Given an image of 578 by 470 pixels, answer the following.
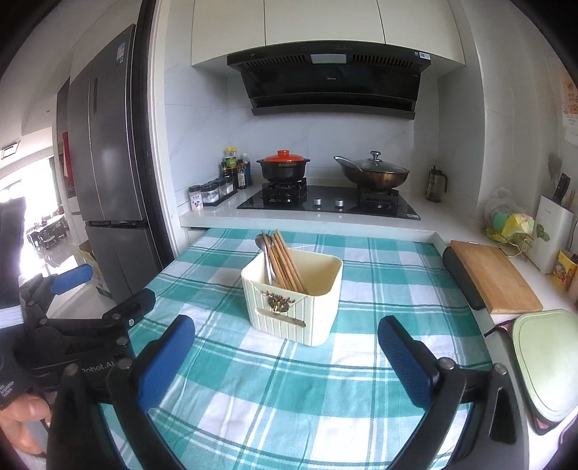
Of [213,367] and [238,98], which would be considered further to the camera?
[238,98]

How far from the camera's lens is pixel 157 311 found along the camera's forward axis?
464 millimetres

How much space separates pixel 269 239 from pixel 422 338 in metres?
0.382

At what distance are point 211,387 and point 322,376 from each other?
0.186m

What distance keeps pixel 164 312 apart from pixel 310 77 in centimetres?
112.8

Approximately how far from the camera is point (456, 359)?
293 millimetres

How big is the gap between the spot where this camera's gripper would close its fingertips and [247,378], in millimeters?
273

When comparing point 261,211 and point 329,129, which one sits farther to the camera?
point 329,129

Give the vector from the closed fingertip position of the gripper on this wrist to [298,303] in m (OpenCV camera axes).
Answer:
(0.020, 0.045, 0.209)

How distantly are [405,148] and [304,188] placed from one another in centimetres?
64.4

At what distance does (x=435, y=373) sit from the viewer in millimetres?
64

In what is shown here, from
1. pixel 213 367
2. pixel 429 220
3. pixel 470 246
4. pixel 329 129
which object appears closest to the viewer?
pixel 213 367

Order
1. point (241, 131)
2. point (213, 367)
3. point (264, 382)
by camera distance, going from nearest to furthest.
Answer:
1. point (264, 382)
2. point (213, 367)
3. point (241, 131)

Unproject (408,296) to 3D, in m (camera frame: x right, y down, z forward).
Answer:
(0.300, 0.112, 0.473)

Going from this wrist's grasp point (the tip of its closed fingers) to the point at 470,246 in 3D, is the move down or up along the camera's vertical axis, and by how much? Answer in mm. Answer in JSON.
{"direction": "up", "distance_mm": 49}

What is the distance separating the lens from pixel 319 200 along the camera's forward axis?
861mm

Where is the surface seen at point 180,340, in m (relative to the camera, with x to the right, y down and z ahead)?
(-0.054, 0.046, 0.098)

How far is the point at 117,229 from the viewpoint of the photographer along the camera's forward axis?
986 millimetres

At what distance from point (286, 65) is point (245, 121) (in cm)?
46.9

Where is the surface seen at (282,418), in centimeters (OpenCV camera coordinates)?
(-0.4, 24.9, 26.0)

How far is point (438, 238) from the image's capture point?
628mm

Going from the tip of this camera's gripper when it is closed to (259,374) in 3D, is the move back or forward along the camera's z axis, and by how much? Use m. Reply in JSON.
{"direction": "forward", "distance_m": 0.204}

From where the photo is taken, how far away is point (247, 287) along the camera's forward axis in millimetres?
374

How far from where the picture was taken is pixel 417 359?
0.251 feet

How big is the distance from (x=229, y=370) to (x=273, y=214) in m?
0.601

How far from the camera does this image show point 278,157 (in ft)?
3.105

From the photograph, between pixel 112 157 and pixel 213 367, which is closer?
pixel 213 367
